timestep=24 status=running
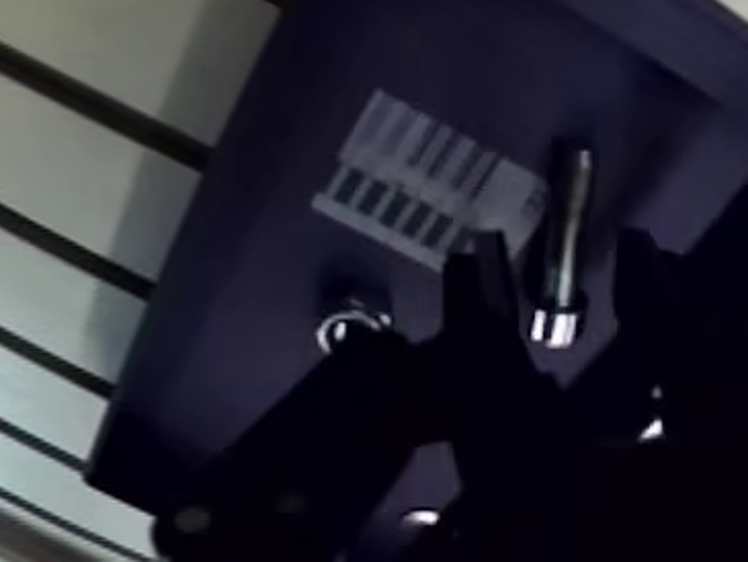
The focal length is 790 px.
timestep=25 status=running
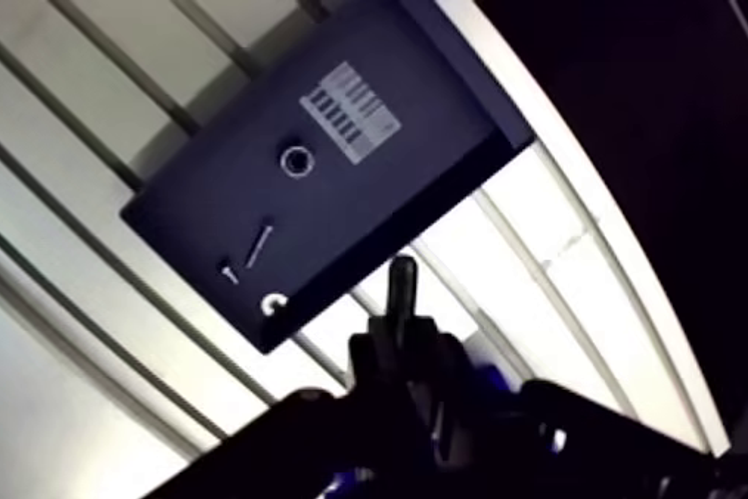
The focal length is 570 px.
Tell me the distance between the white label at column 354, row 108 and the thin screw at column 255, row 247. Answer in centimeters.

10.1

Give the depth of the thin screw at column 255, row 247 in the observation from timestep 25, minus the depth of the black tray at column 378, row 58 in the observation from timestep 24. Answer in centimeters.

16.9

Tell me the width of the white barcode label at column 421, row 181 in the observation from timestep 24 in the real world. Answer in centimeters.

5.0

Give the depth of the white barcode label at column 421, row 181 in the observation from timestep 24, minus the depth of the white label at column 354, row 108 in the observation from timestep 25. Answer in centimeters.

-12.4

